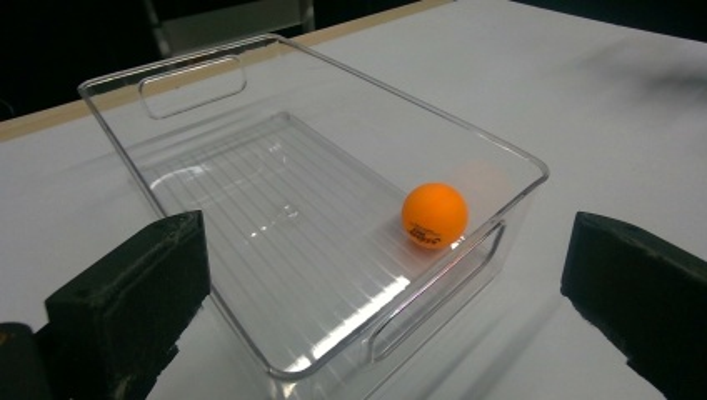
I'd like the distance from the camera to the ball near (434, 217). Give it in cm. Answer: 21.0 cm.
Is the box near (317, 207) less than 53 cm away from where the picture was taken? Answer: Yes.
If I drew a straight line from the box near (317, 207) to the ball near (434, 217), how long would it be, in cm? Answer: 9.4 cm.
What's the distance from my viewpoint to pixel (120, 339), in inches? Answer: 2.3 in.
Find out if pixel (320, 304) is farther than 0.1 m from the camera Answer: Yes.
